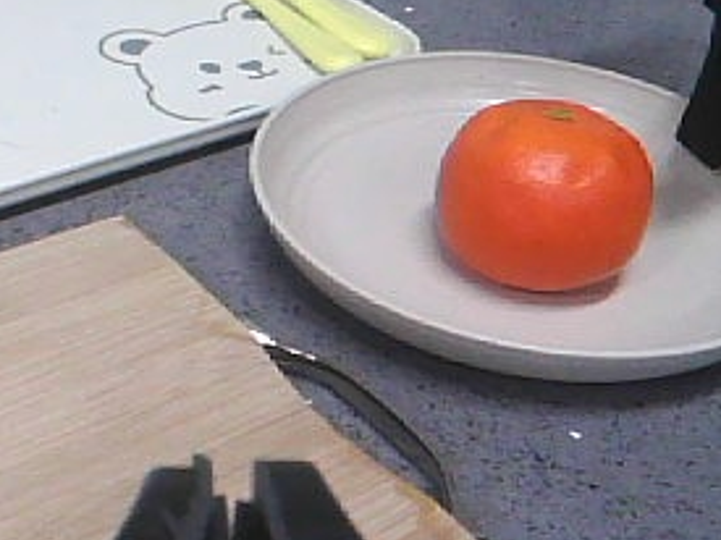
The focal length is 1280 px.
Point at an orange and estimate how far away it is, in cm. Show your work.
Location: (546, 184)
Edges: (439, 195), (651, 195)
Apparent size = 651 - 439 = 212 px
Actual size ~ 6.8 cm
Depth = focal length * actual size / apparent size = 1280 * 6.8 / 212 = 41.1 cm
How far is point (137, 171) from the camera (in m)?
0.495
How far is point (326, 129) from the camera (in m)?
0.502
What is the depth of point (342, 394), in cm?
39.3
